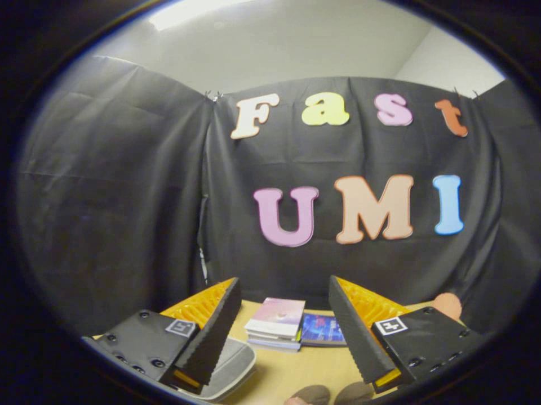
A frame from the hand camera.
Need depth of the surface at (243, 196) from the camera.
97.1 centimetres
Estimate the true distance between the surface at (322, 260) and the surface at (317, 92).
104.2 centimetres
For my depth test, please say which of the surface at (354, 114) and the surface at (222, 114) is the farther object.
The surface at (222, 114)
